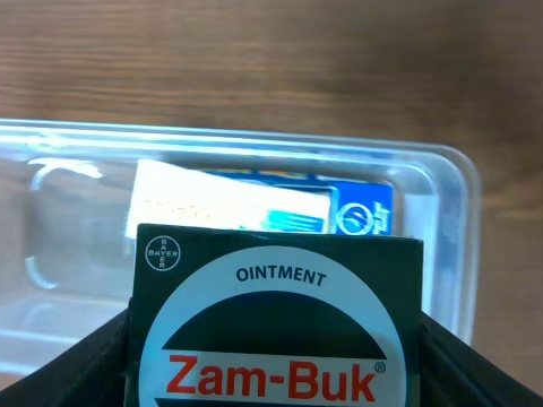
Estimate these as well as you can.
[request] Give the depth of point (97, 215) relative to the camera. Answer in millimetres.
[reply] about 294 millimetres
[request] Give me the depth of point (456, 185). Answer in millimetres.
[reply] about 269 millimetres
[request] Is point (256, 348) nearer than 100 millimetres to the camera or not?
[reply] yep
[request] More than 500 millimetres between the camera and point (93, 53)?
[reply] nope
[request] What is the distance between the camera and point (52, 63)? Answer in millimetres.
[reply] about 296 millimetres
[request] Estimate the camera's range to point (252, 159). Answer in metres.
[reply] about 0.282 metres
